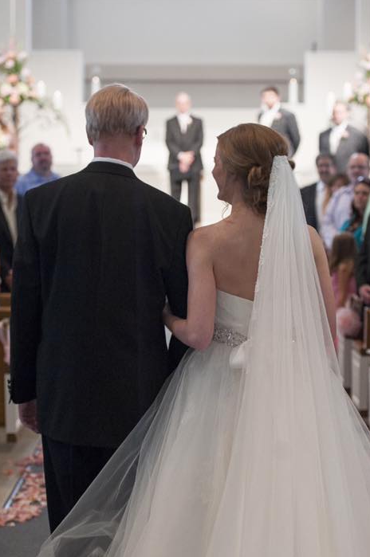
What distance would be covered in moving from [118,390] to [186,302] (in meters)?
0.31

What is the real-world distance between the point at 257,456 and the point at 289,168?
2.60ft

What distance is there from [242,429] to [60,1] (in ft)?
57.4

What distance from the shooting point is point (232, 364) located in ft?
9.90

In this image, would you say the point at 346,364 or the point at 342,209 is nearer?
the point at 346,364

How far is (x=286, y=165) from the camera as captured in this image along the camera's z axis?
116 inches

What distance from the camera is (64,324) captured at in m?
3.01

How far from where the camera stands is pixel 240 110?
17.6 meters

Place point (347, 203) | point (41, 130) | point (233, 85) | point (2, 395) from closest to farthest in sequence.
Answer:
1. point (2, 395)
2. point (347, 203)
3. point (41, 130)
4. point (233, 85)

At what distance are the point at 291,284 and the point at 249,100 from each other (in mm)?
16991

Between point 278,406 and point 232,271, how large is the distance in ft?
1.32

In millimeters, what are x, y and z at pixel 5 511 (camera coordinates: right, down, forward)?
(-820, 1067, 4985)

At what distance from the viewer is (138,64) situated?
63.4 ft

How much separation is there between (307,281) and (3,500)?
269 cm

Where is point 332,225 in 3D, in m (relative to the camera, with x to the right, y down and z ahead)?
(1.28, -0.46, 9.39)

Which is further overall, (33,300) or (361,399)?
(361,399)

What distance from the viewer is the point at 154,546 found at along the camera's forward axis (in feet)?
9.39

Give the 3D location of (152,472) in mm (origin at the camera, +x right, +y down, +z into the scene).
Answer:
(-90, 541, 3024)

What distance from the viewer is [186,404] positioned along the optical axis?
3062mm

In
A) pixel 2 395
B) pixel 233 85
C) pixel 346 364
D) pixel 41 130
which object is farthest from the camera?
pixel 233 85

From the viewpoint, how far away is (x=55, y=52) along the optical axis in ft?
55.3

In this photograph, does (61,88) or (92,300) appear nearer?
(92,300)

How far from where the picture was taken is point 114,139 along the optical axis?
3.00m
